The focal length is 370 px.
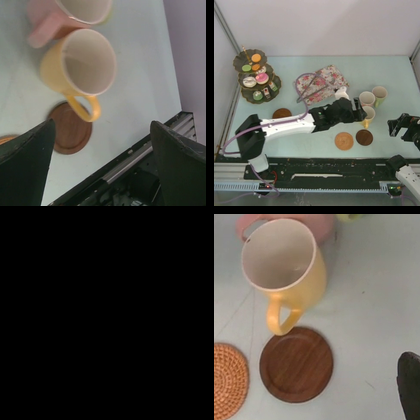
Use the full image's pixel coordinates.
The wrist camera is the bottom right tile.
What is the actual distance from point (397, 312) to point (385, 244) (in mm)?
88

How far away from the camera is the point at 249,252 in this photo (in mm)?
388

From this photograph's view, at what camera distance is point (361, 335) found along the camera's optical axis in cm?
43.6

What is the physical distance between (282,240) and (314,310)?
97 mm

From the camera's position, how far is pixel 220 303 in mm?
489

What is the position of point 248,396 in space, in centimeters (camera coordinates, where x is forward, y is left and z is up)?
(44.5, 8.5, -9.7)

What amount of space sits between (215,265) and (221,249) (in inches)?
0.94

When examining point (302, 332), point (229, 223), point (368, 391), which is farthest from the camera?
point (229, 223)

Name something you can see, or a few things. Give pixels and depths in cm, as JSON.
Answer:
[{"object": "dark coaster", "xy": [297, 364], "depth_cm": 43.7}, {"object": "woven coaster", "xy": [215, 382], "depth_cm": 45.3}]

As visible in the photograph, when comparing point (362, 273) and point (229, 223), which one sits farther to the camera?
point (229, 223)

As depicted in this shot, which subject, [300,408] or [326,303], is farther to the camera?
[326,303]

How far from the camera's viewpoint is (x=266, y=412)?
0.435 m

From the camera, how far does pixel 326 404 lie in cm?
42.2

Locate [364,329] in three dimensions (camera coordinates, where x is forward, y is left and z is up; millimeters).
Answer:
(437, -54, -14)

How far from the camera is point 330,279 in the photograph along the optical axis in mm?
463

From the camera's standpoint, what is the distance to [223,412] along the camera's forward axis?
1.445ft

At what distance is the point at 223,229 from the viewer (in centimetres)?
52.0

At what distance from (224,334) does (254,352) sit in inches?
1.97
